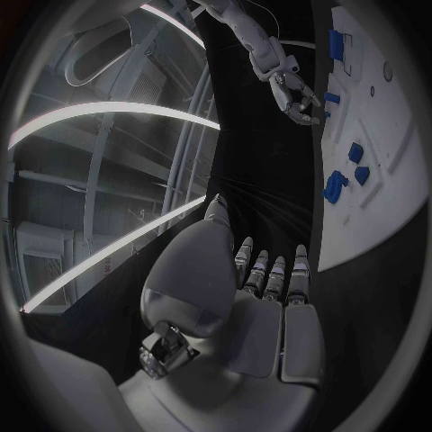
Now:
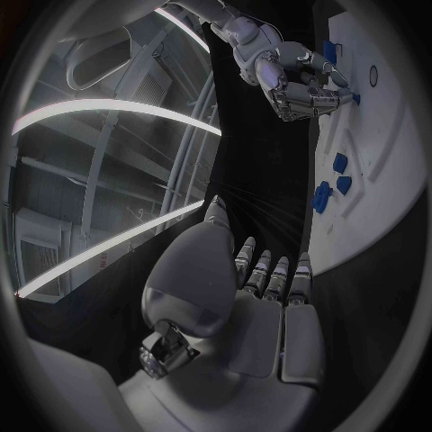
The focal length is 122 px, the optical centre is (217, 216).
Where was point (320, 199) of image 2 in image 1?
[334, 189]
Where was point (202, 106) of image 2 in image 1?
[199, 101]
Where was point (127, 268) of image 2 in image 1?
[132, 272]
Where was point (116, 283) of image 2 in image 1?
[122, 288]
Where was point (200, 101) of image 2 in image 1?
[196, 96]
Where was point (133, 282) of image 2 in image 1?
[140, 285]
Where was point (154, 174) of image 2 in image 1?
[153, 173]
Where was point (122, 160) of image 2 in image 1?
[121, 162]
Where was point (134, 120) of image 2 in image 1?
[130, 120]
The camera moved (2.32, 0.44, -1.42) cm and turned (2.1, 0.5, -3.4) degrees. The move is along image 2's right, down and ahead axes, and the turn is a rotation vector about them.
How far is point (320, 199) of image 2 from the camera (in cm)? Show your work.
Same point in image 1: (334, 189)
Lens distortion: too large to triangulate
Depth ≈ 18.2 cm
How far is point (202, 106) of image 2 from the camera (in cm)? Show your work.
Same point in image 1: (199, 101)
Lens distortion: too large to triangulate
Depth ≈ 217.8 cm
